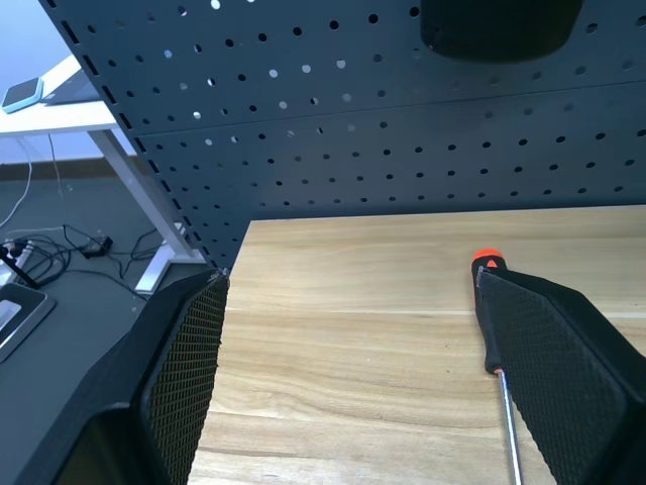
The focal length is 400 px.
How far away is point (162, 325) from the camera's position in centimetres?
7.0

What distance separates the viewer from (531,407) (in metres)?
0.079

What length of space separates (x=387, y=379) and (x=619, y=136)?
0.231 metres

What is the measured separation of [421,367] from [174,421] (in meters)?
0.214

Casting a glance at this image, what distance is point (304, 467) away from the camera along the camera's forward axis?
0.228 meters

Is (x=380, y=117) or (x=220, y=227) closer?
(x=380, y=117)

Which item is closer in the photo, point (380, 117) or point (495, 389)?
point (495, 389)

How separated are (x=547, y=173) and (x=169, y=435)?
32.4 cm

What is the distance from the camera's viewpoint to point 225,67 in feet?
0.926

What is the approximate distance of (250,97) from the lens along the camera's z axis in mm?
299

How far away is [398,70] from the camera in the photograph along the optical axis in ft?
0.857

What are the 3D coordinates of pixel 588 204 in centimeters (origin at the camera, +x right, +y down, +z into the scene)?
(21.6, -3.2, 31.8)

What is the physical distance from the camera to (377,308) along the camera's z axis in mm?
292

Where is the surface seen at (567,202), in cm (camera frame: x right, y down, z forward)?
(20.0, -3.4, 32.1)

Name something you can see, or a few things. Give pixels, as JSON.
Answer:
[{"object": "screwdriver", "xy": [489, 343]}]

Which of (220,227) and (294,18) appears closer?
(294,18)

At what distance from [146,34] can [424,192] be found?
0.795ft

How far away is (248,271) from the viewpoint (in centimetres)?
34.3
